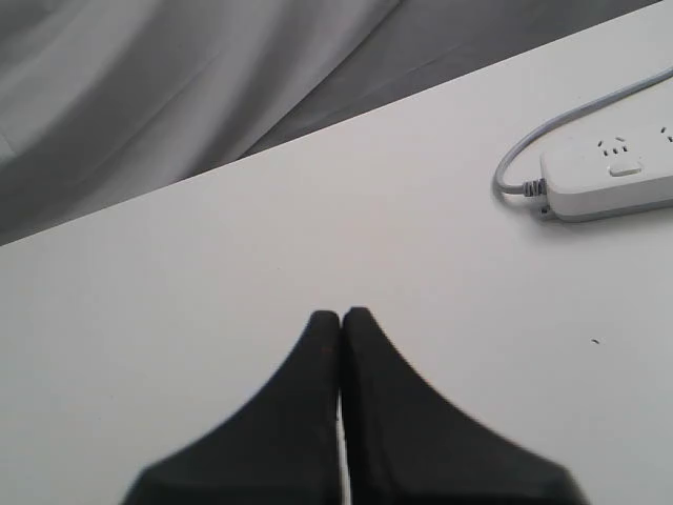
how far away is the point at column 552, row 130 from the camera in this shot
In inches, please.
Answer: 18.7 inches
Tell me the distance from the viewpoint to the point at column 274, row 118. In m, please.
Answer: 1.131 metres
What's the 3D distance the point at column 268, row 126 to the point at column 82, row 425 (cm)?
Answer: 83.3 centimetres
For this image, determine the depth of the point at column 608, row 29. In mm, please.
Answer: 583 millimetres
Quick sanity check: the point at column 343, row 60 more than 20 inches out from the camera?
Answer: Yes
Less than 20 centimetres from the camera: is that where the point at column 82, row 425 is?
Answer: No
